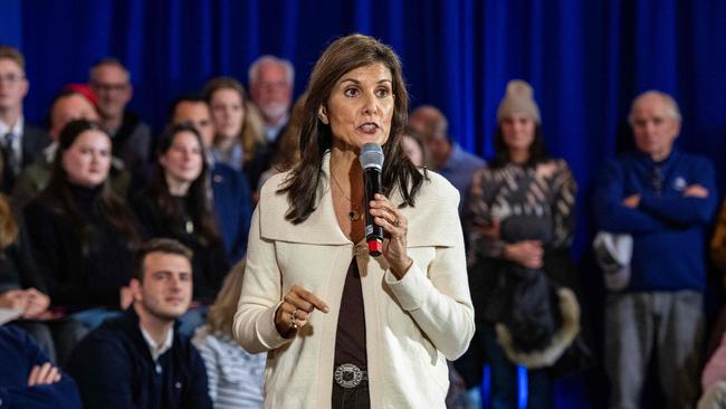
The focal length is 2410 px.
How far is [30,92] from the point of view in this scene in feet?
44.2

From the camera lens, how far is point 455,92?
13031 mm

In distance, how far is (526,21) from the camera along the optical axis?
519 inches

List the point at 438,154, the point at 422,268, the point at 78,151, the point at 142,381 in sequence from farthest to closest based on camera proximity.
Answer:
the point at 438,154 > the point at 78,151 > the point at 142,381 > the point at 422,268

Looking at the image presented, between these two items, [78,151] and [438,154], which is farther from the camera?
[438,154]

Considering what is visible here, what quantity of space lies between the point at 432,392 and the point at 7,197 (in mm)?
5949

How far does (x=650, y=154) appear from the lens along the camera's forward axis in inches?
458

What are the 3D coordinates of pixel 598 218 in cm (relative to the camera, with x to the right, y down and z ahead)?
(113, 7, 1158)

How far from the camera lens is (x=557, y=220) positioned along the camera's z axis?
1134 centimetres

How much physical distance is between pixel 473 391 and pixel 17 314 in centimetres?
311

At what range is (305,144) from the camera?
4812mm

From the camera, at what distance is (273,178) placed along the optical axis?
15.9 feet

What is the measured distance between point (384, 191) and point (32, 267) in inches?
211

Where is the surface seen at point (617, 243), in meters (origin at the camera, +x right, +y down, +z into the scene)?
(1.21, 0.18, 11.43)

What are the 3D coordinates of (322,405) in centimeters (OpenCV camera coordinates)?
(-7, 36, 437)

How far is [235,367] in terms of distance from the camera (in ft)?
29.3

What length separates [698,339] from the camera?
11031 millimetres

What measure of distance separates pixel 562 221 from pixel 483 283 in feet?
1.73

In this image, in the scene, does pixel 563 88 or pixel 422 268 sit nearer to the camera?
pixel 422 268

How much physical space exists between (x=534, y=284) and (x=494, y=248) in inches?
9.7

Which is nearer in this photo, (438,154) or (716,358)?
(716,358)

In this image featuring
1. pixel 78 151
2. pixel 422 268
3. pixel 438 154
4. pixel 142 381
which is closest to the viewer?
pixel 422 268

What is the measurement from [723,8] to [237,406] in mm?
4740
